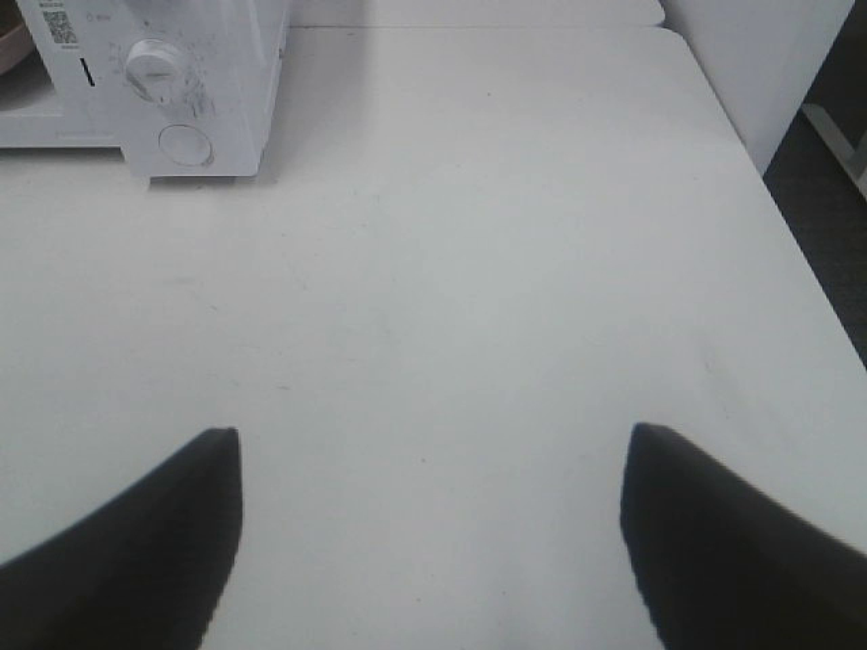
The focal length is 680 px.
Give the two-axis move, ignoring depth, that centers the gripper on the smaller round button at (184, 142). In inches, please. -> left 6.6 / up 0.1
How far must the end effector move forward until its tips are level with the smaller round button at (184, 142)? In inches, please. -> 15.4
